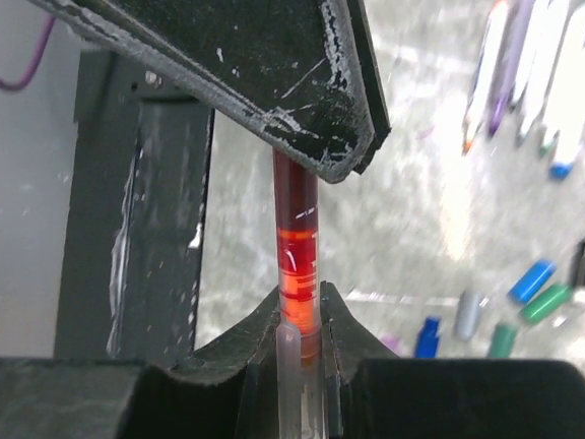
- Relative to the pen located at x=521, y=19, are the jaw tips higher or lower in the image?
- Lower.
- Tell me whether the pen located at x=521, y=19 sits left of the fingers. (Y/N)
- N.
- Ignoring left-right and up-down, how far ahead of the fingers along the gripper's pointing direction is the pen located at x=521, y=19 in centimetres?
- Approx. 22.4 centimetres.
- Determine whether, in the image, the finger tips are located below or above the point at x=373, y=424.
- Above.
